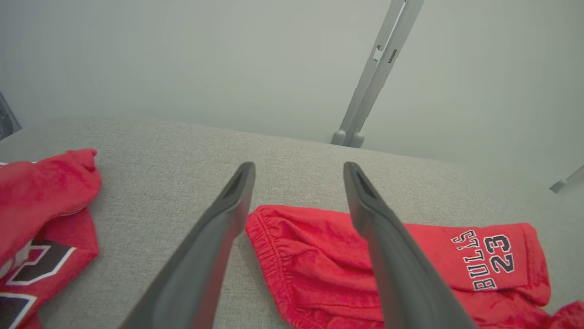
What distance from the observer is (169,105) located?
0.63 metres

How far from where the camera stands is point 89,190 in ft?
0.66

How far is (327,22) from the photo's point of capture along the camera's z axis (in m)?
0.53

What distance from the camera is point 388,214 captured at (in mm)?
75

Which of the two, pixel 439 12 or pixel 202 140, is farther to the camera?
pixel 439 12

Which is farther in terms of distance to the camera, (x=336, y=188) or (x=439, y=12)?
(x=439, y=12)

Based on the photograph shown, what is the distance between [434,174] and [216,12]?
57.1 cm

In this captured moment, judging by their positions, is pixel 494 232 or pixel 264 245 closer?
pixel 264 245

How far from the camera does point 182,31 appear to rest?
51.5 centimetres

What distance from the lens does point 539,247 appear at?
8.53 inches

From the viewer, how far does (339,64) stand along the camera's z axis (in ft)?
1.93

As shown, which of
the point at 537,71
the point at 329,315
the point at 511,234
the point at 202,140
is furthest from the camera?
the point at 537,71

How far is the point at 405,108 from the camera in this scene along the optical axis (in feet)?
2.26

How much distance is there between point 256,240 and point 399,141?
718 millimetres

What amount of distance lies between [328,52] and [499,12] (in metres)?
0.44

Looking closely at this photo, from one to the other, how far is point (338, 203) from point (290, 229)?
0.362ft

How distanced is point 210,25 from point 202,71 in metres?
0.11

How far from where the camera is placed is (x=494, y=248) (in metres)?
0.21

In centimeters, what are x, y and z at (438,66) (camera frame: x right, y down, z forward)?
(40.7, -25.3, 61.1)

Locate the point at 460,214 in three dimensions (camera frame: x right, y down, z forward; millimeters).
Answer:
(252, 86, 328)

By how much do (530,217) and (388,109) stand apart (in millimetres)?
424

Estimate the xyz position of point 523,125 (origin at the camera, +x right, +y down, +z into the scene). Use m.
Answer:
(0.810, -0.113, 0.747)

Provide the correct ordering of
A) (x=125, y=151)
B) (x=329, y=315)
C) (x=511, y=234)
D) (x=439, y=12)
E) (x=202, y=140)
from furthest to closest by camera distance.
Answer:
(x=439, y=12), (x=202, y=140), (x=125, y=151), (x=511, y=234), (x=329, y=315)
